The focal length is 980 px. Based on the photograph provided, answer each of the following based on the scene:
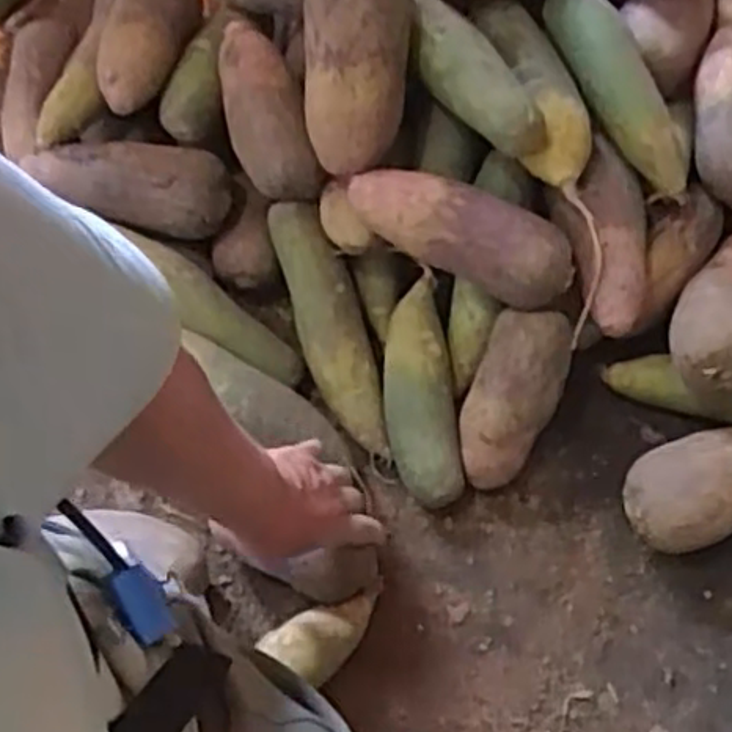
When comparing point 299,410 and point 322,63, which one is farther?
point 299,410

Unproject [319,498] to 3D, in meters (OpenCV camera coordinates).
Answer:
(-0.030, 0.089, 0.671)

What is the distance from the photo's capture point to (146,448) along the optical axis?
1.534 feet

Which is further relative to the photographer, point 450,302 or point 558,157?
point 450,302

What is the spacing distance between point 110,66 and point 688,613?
24.05 inches

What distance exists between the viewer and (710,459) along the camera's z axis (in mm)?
714

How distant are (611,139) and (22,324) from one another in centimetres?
60.1

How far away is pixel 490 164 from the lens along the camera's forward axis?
74.9 centimetres

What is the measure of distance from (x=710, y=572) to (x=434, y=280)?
0.32 meters

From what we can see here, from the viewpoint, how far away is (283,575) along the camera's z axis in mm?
751

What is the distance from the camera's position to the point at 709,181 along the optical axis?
775mm

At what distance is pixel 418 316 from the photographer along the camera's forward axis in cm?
79.4

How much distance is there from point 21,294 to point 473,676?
591 millimetres

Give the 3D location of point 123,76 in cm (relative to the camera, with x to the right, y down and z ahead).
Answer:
(-18.4, -22.1, 75.7)

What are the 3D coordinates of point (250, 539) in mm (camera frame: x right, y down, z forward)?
(-70, 107, 617)

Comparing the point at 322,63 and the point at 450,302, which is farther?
the point at 450,302

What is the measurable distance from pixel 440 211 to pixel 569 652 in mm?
350

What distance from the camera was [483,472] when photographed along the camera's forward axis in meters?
0.75

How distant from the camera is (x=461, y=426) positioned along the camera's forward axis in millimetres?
766

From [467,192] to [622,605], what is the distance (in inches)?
13.43

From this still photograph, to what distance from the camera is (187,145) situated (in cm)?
78.5
